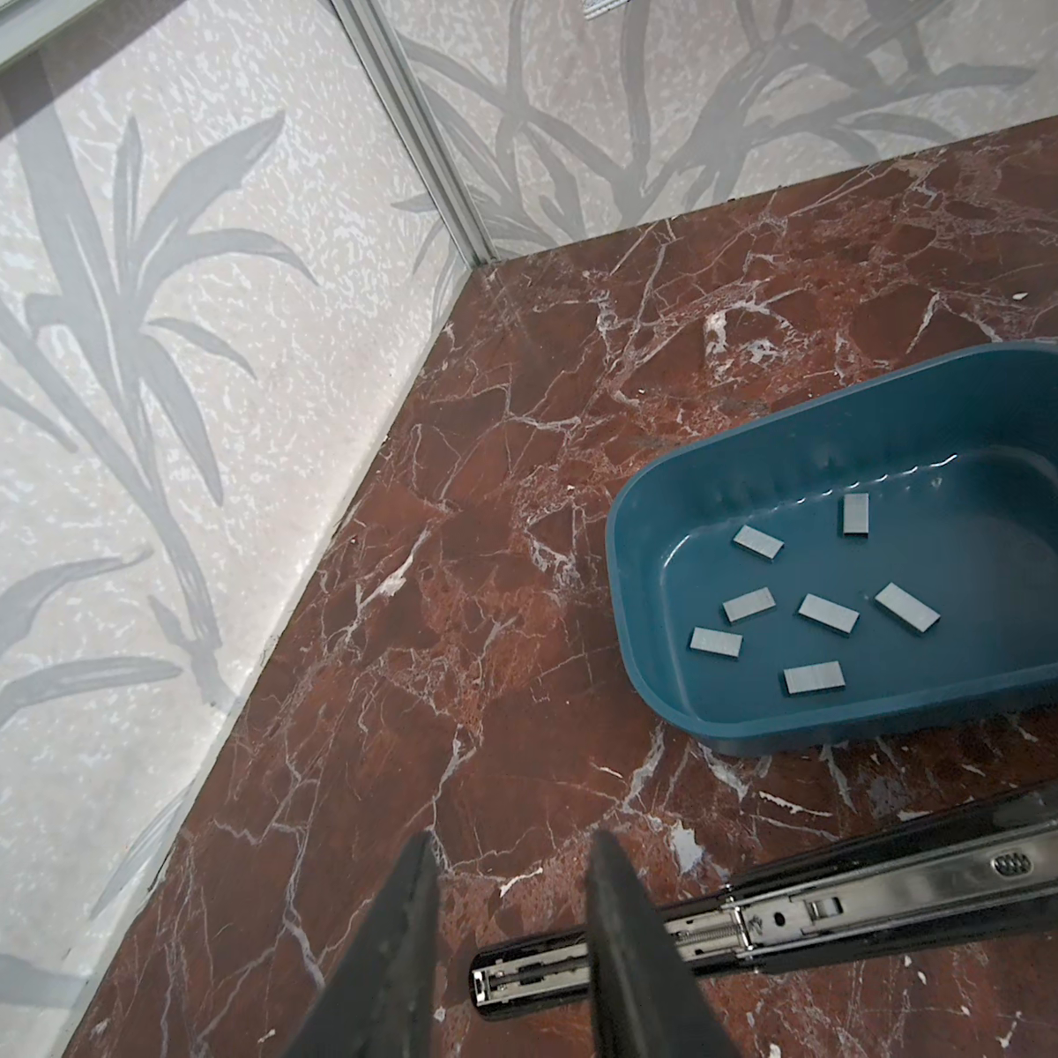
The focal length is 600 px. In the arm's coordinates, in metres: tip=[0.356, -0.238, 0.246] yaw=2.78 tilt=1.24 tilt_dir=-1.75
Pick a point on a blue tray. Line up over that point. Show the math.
Blue tray: at (995, 566)
Where the gripper would land: (761, 1010)
Gap right in the image ≈ 0.162 m
Gap up in the image ≈ 0.162 m
Image right, in the arm's axes = (cos(yaw), sin(yaw)) = (cos(2.78), sin(2.78)) = (-0.935, 0.354)
Image up, in the arm's axes = (-sin(yaw), cos(yaw)) = (-0.354, -0.935)
Move = gap right · image right + gap up · image up = 0.162 · (-0.935, 0.354) + 0.162 · (-0.354, -0.935) = (-0.209, -0.094) m
Target = tip + move = (0.356, -0.238) + (-0.209, -0.094) = (0.147, -0.332) m
Length of the move = √((-0.209)² + (-0.094)²) = 0.229 m
Already lined up (within 0.02 m)? 0.229 ≥ 0.02, so no
